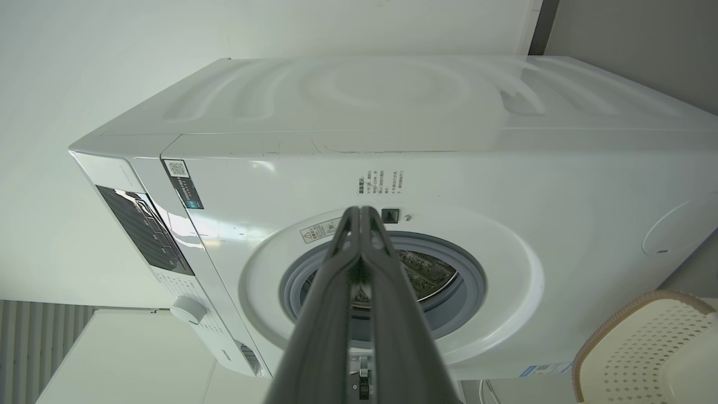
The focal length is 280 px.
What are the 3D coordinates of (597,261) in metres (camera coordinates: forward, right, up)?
(0.386, 0.349, -0.088)

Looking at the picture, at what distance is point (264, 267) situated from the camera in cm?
38.9

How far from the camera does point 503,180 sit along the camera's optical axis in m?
0.301

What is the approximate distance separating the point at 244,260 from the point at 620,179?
47.2 cm

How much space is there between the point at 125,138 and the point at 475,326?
0.617m

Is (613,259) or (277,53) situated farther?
(277,53)

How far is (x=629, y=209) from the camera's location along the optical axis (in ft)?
1.090

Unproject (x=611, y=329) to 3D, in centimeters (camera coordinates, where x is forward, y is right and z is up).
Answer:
(39.2, 38.2, -19.3)

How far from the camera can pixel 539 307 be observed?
447 mm

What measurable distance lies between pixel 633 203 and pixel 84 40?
1313mm

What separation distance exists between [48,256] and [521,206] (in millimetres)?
1738

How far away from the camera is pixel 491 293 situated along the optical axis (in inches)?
17.72

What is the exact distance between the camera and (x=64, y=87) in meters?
0.835

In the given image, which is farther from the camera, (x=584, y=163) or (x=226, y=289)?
(x=226, y=289)

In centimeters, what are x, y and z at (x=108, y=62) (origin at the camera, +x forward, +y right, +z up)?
(79.7, -75.0, 42.1)

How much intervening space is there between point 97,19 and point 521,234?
45.79 inches

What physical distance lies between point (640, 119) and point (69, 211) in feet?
5.141

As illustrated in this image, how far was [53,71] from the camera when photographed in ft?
2.660

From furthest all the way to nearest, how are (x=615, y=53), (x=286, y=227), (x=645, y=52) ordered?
(x=615, y=53) → (x=645, y=52) → (x=286, y=227)

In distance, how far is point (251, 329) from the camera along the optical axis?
1.550 feet

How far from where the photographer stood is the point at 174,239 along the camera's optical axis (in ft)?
1.138

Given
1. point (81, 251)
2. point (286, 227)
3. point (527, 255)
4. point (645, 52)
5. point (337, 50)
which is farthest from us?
point (81, 251)

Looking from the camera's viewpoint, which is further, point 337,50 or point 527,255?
point 337,50
